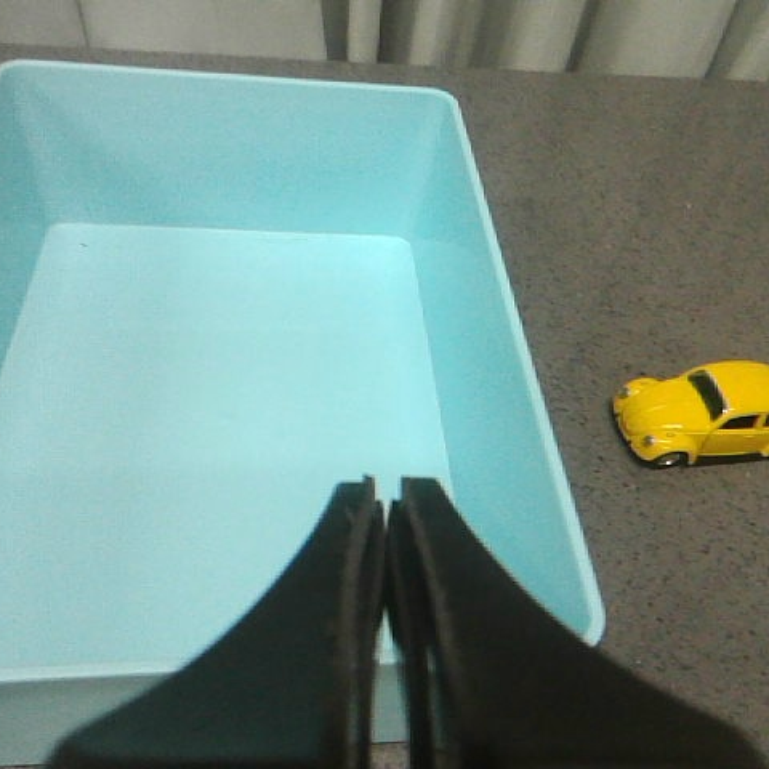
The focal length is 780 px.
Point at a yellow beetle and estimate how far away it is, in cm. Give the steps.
Pixel: (728, 407)
Edge pixels: (710, 363), (717, 456)
Size in the image = √((717 - 710)² + (456 - 363)²) = 93 px
Actual size ≈ 4.7 cm
Depth = focal length · actual size / size in the image = 780 · 4.7 / 93 = 39.4 cm
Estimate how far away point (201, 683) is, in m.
0.067
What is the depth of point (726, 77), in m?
0.730
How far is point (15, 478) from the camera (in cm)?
34.5
